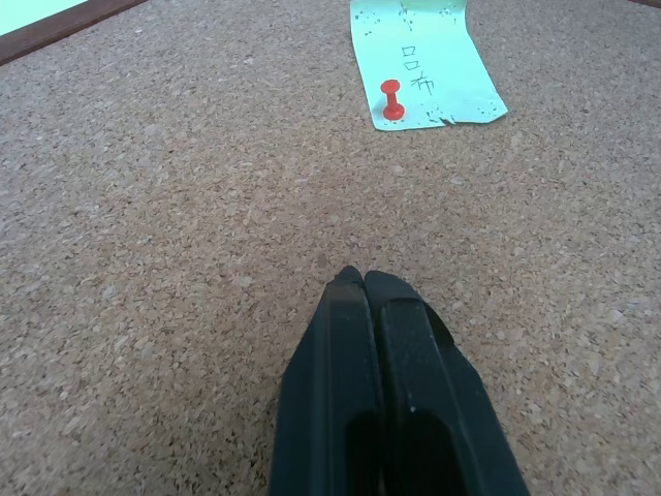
Work out how far the red pushpin at (392, 98) is from the camera's viewpoint. I need it in centimetres. The camera depth at the red pushpin at (392, 98) is 14.5 cm.
depth check: point (305, 359) vs point (534, 259), which is farther Comparing how far point (305, 359) and point (534, 259) are from the camera, the farther is point (534, 259).
Estimate how far the red pushpin at (392, 98) lies from point (534, 259) in the physical scene. I need it in centimetres. Straight-line distance, point (534, 259) to the red pushpin at (392, 98): 7.5 cm.
Point (305, 359) to point (227, 380), how far? I need it in centimetres. The real-world distance between point (305, 359) and point (227, 380) is approximately 3.1 cm.
Taking 3.8 cm as the threshold, is point (227, 380) beyond it from the camera? Yes
Compute the depth of point (254, 392) in camera coordinates. I need it in centimetres. Relative to the camera, point (254, 392) sits at a depth of 9.1 cm.
Distance, point (259, 186) to point (470, 271)? I need it in centimetres. Point (470, 271) lies at a distance from point (259, 186) of about 6.7 cm.
How far does the camera sit from point (259, 186)? I need it in centimetres. Along the camera's viewing axis, point (259, 186) is 12.7 cm out.
